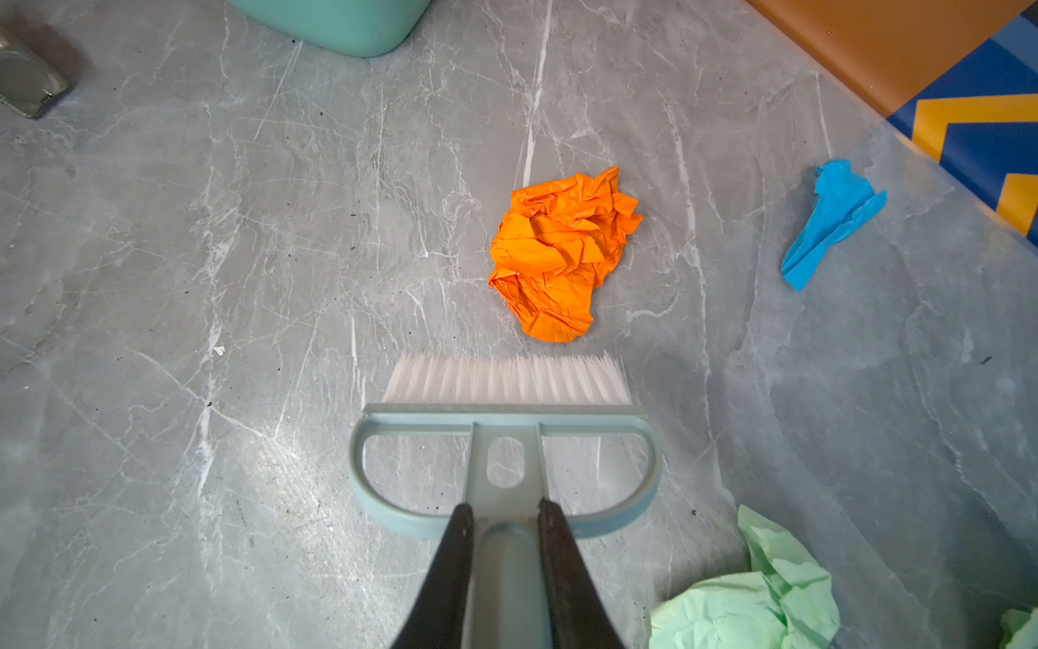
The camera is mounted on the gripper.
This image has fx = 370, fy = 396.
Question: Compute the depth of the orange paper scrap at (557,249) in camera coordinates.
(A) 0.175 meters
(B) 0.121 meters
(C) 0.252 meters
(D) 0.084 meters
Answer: (C) 0.252 meters

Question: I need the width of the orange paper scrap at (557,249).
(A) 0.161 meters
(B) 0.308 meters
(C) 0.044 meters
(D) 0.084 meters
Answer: (D) 0.084 meters

